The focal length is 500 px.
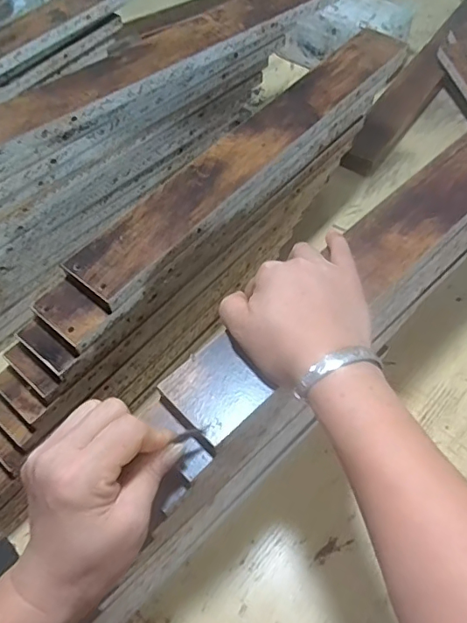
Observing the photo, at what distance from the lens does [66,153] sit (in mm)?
517

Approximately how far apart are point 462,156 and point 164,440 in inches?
14.36

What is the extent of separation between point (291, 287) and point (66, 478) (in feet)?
0.59

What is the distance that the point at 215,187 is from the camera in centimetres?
47.3

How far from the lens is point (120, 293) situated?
41.6 centimetres

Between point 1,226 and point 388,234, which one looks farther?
point 1,226

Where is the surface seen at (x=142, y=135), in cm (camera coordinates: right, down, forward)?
(-10.2, -19.9, 57.3)

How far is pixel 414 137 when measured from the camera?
2.605 ft

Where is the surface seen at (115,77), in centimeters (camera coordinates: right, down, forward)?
(-12.0, -23.7, 51.5)

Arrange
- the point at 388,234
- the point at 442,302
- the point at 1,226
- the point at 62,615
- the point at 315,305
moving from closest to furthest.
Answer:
the point at 62,615, the point at 315,305, the point at 388,234, the point at 1,226, the point at 442,302

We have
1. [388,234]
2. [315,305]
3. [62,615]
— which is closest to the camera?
[62,615]

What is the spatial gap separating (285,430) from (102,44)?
23.48 inches

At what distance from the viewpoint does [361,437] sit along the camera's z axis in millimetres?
265

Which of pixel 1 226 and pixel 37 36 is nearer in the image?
pixel 1 226

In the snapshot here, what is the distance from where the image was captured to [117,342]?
0.45 meters

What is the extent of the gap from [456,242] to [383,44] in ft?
0.92

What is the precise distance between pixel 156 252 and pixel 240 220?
0.358 ft

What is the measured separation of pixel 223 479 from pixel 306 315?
0.15 m

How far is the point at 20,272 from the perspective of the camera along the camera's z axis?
565 millimetres

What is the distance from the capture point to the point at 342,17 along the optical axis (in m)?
0.79

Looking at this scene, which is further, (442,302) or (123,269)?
(442,302)

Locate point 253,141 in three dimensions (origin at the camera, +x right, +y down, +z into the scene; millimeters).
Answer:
(20, -169, 504)

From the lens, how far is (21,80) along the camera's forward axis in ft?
2.11
